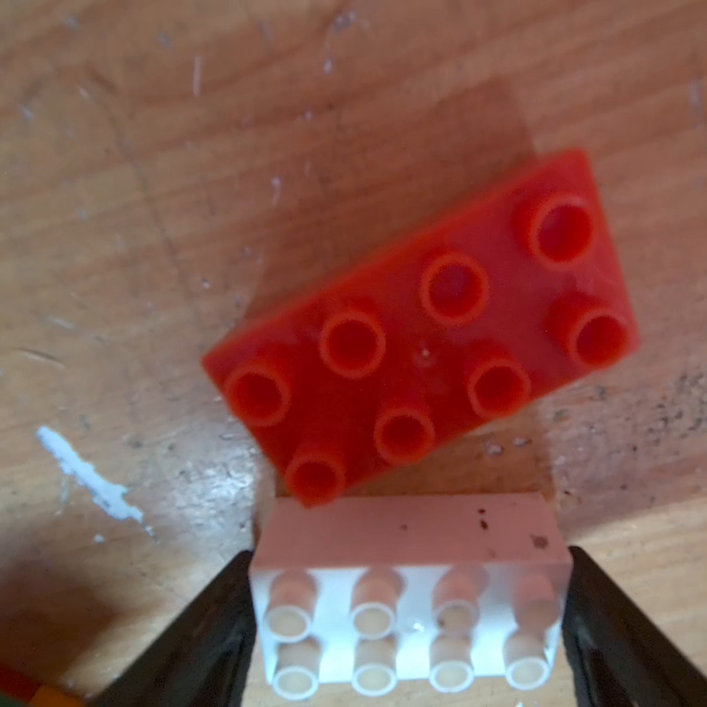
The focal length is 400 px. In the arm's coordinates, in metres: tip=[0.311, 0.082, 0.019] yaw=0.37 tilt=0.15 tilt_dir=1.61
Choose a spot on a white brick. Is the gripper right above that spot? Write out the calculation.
White brick: pixel (409, 624)
Where the gripper would land: (415, 571)
Gap right in the picture ≈ -0.002 m
Gap up in the picture ≈ 0.000 m
Picture right, in the arm's axes = (cos(yaw), sin(yaw)) = (cos(0.37), sin(0.37)) = (0.932, 0.362)
Picture up, in the arm's axes = (-sin(yaw), cos(yaw)) = (-0.362, 0.932)
Move = gap right * picture right + gap up * picture up = -0.002 * (0.932, 0.362) + 0.000 * (-0.362, 0.932) = (-0.002, -0.001) m
Goal = tip + move = (0.311, 0.082) + (-0.002, -0.001) = (0.309, 0.081) m
Distance to move = sqrt((-0.002)^2 + (-0.001)^2) = 0.002 m
Lined up (within 0.02 m)? 0.002 < 0.02, so yes
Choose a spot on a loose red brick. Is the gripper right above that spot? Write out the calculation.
Loose red brick: pixel (423, 330)
Where the gripper would land: (415, 571)
Gap right in the picture ≈ 0.000 m
Gap up in the picture ≈ 0.061 m
Picture right, in the arm's axes = (cos(yaw), sin(yaw)) = (cos(0.37), sin(0.37)) = (0.932, 0.362)
Picture up, in the arm's axes = (-sin(yaw), cos(yaw)) = (-0.362, 0.932)
Move = gap right * picture right + gap up * picture up = 0.000 * (0.932, 0.362) + 0.061 * (-0.362, 0.932) = (-0.022, 0.057) m
Goal = tip + move = (0.311, 0.082) + (-0.022, 0.057) = (0.289, 0.139) m
Distance to move = sqrt((-0.022)^2 + 0.057^2) = 0.061 m
Lined up (within 0.02 m)? 0.061 >= 0.02, so no
